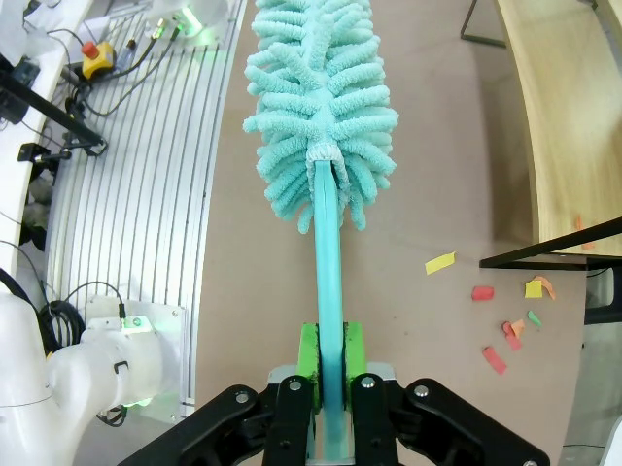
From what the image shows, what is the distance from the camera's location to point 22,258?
2.409 ft

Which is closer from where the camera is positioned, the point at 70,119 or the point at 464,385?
the point at 464,385

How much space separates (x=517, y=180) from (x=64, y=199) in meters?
0.975

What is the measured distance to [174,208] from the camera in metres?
0.696

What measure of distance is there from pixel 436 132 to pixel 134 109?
2.234 ft

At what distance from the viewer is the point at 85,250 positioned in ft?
2.446

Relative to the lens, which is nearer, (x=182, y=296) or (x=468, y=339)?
(x=468, y=339)

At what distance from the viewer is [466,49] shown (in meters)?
0.462

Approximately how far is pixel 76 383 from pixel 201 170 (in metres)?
0.468

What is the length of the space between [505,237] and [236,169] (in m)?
0.401

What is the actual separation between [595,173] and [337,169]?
0.306m

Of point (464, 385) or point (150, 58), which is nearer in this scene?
point (464, 385)

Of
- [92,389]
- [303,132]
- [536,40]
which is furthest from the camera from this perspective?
[92,389]

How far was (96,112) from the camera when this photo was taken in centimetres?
79.2

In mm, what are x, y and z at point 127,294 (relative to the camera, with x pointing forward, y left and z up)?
(703, 375, -112)

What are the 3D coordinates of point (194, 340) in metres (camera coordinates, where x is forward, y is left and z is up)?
(0.632, 0.200, -0.183)

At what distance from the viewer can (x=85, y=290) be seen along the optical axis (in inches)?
28.90

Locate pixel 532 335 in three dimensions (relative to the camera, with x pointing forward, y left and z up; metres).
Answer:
(0.399, -0.313, -0.125)

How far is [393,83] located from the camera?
1.583ft

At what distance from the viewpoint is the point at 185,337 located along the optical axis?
639 millimetres

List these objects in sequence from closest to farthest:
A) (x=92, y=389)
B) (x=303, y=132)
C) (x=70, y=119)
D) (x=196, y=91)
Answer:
(x=303, y=132)
(x=92, y=389)
(x=70, y=119)
(x=196, y=91)

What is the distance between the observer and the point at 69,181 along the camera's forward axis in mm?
774

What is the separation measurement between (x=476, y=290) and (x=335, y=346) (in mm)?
364
